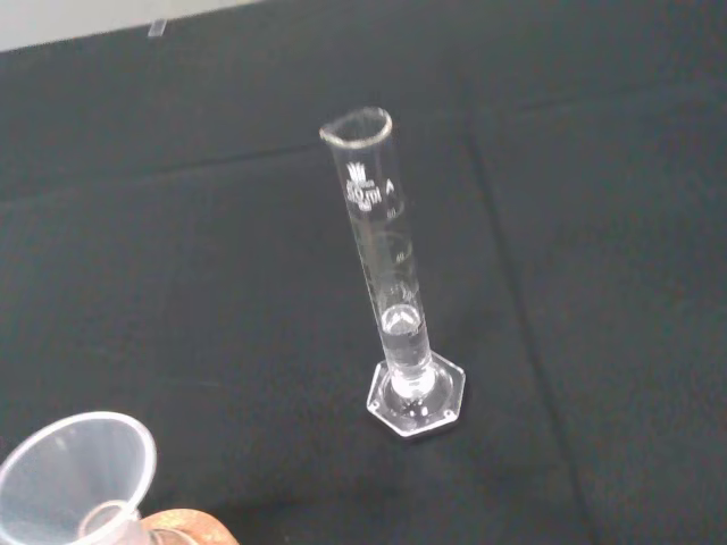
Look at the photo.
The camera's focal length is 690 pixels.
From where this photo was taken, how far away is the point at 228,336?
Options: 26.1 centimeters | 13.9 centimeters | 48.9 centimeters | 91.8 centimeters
48.9 centimeters
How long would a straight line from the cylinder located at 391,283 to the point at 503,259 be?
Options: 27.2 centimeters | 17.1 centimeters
17.1 centimeters
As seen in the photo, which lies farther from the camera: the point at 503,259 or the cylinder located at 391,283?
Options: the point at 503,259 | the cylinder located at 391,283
the point at 503,259
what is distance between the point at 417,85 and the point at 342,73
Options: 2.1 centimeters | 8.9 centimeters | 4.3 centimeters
8.9 centimeters
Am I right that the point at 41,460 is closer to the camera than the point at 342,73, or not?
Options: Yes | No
Yes
